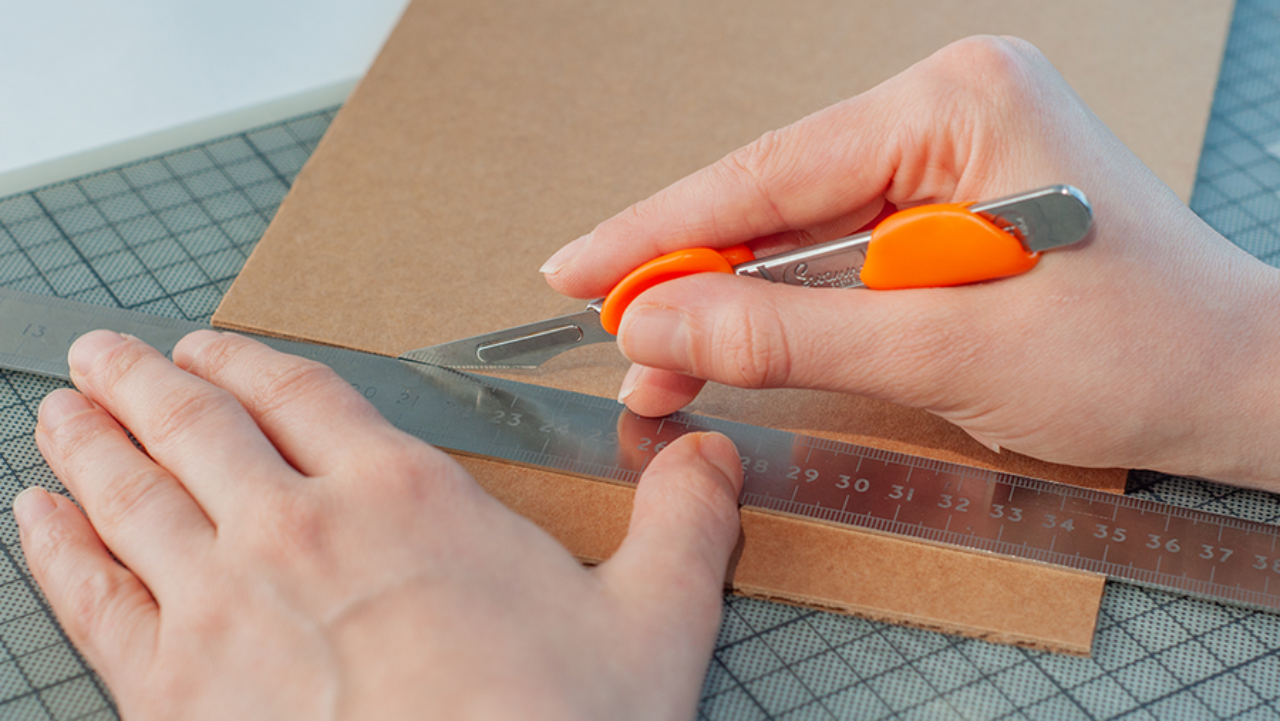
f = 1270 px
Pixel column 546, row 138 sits 32.9 centimeters from the camera.
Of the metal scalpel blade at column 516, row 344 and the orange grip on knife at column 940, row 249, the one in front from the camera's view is the orange grip on knife.
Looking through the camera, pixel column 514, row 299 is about 29.0 centimeters away.
